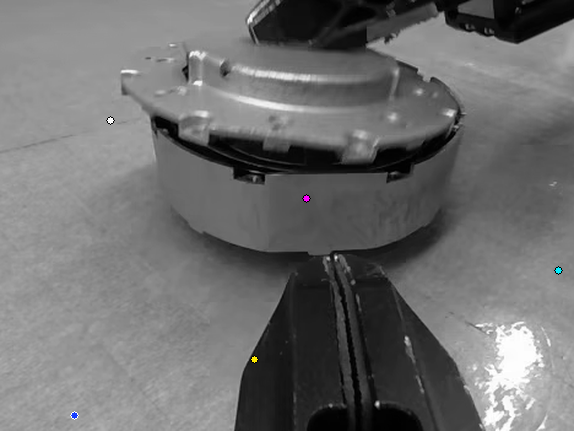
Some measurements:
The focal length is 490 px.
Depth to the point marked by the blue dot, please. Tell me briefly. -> 104 millimeters, roughly.
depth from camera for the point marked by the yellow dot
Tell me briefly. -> Close to 75 millimeters.
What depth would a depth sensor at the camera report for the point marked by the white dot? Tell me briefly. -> Roughly 208 millimeters from the viewpoint.
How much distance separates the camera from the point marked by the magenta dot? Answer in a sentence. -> I'd say 114 millimeters.
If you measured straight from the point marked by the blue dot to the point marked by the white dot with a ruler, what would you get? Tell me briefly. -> About 137 millimeters, straight-line.
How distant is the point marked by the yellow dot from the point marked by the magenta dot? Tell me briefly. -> Roughly 48 millimeters.
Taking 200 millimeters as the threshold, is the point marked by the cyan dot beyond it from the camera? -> no
